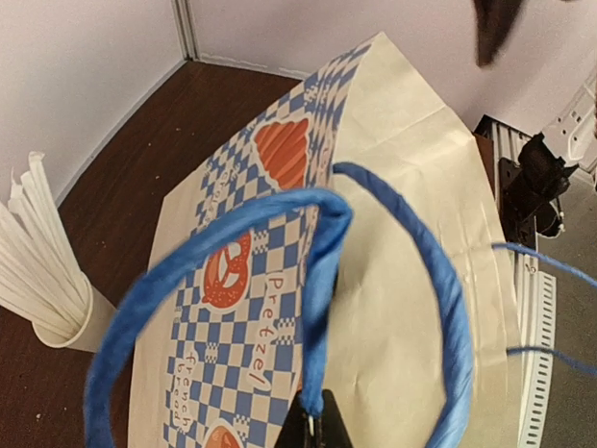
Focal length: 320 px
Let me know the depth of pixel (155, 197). 0.471 m.
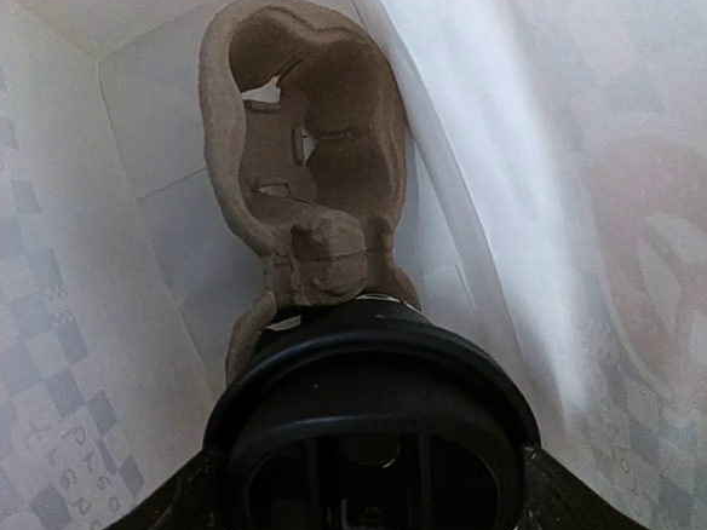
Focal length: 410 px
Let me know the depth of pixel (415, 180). 0.204 m.
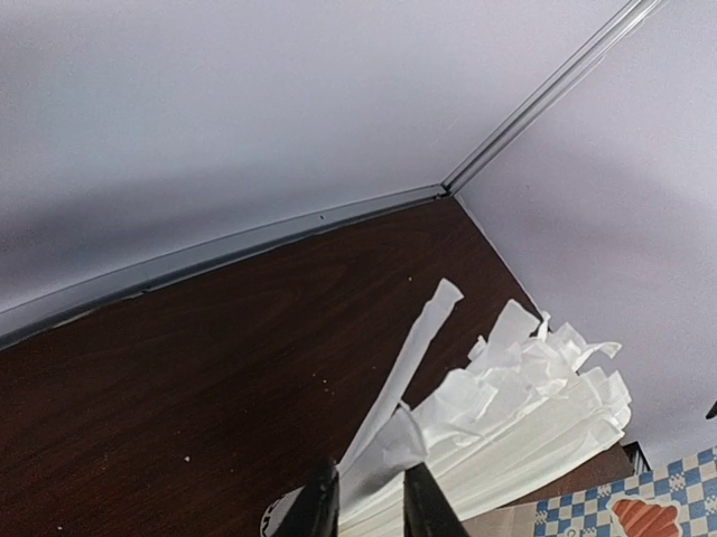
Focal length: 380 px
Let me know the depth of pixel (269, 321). 0.335 m.
